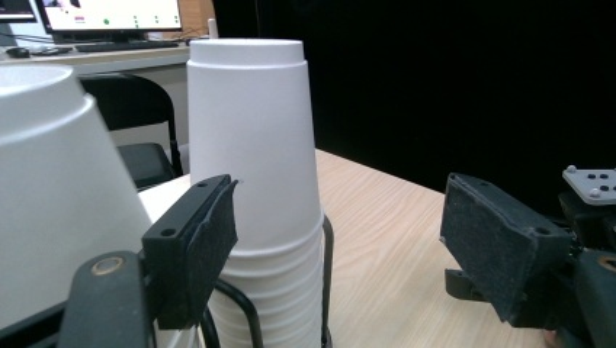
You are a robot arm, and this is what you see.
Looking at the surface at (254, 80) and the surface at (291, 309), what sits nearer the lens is the surface at (254, 80).
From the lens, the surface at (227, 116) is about 151mm away.
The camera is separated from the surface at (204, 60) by 147mm.
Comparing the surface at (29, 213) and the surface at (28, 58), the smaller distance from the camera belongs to the surface at (29, 213).
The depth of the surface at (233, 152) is 157mm.
